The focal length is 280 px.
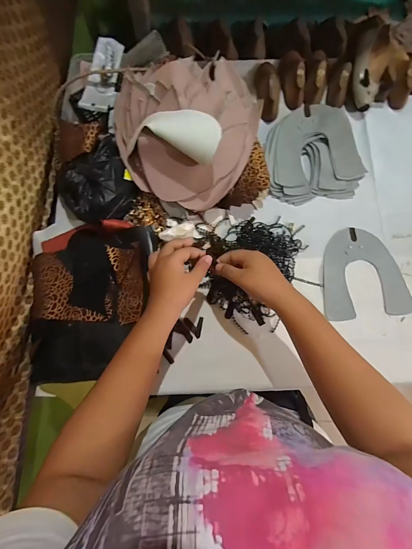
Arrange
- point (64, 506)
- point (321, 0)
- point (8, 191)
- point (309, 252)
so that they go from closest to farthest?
point (64, 506) < point (8, 191) < point (309, 252) < point (321, 0)

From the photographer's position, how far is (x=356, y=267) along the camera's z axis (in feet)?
1.665

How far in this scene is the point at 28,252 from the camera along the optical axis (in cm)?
52.7

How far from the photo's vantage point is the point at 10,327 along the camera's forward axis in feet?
1.564

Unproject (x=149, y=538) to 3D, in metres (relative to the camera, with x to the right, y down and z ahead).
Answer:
(-0.030, 0.142, 0.152)

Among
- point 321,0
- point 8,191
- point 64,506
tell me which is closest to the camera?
point 64,506

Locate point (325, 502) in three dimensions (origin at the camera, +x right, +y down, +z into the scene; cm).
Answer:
(7.1, 13.6, 16.8)

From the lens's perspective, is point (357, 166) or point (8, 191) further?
point (357, 166)

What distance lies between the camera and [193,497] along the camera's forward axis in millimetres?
171

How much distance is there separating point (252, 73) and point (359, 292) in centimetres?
50.7

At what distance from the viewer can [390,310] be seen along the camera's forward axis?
0.488 metres

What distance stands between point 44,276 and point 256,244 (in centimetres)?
37.4

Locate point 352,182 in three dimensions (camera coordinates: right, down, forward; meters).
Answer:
(0.278, -0.173, 0.535)

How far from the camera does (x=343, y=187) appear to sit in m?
0.538

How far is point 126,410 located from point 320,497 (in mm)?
213

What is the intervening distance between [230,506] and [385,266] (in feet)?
1.577

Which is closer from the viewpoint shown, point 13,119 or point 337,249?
point 13,119

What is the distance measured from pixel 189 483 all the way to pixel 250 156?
1.534 feet

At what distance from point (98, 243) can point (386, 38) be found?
0.665 meters

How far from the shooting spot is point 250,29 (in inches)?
27.37

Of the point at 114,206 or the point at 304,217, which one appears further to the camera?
the point at 304,217

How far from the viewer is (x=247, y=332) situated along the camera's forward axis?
1.567 ft

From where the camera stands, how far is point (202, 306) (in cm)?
48.9
